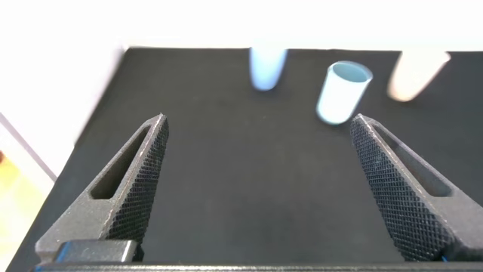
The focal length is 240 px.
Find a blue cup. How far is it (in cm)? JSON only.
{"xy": [267, 67], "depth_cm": 50.1}
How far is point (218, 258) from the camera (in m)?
0.292
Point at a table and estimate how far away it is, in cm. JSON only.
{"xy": [226, 166], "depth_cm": 39.4}
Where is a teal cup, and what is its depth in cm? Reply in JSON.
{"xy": [341, 90], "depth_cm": 41.5}
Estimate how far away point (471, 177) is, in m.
0.393
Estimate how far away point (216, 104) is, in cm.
51.4
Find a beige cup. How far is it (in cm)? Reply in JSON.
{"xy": [414, 75], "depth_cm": 48.5}
